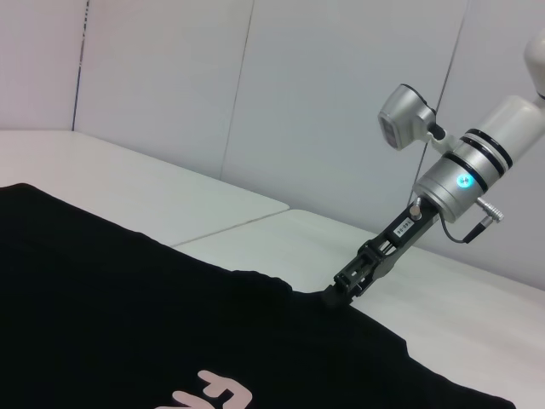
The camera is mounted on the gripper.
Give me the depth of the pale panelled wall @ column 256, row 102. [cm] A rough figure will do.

Approximately 94 cm.

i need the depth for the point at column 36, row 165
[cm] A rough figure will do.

Around 82 cm.

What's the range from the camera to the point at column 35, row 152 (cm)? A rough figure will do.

Approximately 89 cm.

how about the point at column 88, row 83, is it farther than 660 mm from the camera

Yes

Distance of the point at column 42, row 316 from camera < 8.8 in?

No

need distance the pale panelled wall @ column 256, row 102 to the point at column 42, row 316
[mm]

approx 612 mm

